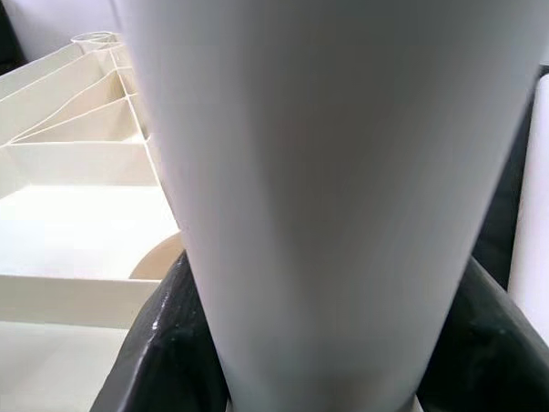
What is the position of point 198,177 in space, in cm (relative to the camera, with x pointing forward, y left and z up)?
(5.3, 1.1, 0.4)

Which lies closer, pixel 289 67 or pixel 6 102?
pixel 289 67

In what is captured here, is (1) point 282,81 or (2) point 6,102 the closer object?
(1) point 282,81

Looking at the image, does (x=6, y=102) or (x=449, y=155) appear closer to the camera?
(x=449, y=155)

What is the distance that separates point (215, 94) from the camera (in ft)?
0.148

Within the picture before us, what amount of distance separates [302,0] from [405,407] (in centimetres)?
6.4

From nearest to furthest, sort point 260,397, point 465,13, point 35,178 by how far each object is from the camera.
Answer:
point 465,13, point 260,397, point 35,178

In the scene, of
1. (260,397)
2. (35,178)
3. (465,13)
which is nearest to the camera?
(465,13)

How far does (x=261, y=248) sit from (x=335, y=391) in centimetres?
2.6

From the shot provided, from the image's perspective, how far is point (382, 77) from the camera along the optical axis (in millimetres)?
42

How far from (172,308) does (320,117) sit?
39 mm

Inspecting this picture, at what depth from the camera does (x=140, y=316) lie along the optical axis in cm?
6.2

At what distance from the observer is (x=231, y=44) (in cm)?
4.1

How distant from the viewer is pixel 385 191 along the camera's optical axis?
4.9 centimetres

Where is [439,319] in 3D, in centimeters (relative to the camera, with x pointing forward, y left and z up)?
(5.8, -2.6, -1.8)

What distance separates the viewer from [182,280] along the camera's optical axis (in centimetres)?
6.5

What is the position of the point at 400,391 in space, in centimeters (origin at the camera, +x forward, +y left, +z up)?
(6.0, -2.1, -3.0)

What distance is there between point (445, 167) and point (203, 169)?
0.108 ft

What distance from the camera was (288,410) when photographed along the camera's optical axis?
0.061 metres

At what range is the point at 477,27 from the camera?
0.039 metres

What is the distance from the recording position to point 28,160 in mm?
279
